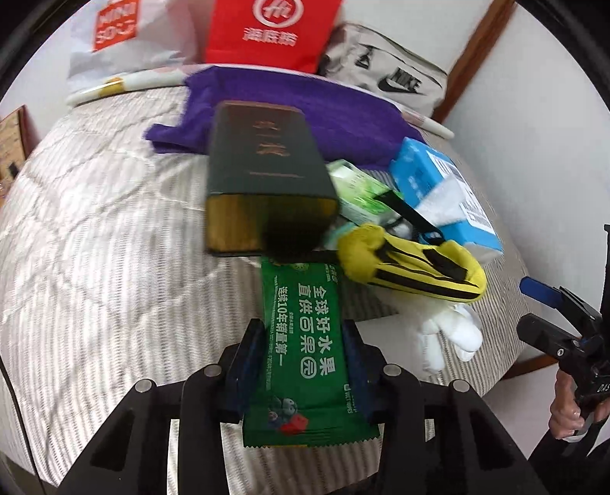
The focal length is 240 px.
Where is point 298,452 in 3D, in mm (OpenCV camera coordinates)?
(-3, 122, 103)

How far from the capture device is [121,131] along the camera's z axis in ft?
0.651

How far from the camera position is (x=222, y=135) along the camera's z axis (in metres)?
0.135

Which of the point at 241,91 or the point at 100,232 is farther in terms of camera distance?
the point at 241,91

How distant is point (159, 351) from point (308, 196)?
0.412 feet

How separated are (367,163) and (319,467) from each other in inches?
11.86

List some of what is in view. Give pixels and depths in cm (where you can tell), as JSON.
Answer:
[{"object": "small green packet", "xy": [356, 191], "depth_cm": 19.4}, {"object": "yellow-and-black pouch", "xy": [414, 268]}, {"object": "dark green box", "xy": [267, 171], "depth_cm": 12.5}, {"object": "striped bed cover", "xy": [93, 248]}]

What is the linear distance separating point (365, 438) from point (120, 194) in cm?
24.0

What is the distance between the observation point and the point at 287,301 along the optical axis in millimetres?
124

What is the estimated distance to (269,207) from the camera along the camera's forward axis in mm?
127

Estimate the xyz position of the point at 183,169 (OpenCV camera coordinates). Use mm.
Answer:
(-112, -74, 192)

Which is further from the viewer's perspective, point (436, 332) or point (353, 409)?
point (436, 332)

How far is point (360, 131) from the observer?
328 mm

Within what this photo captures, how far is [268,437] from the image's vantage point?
0.070 meters

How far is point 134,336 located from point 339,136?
25.3cm

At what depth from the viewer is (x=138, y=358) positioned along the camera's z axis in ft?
0.343

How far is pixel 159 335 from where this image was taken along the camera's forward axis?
117 mm

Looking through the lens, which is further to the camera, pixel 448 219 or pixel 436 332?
pixel 448 219
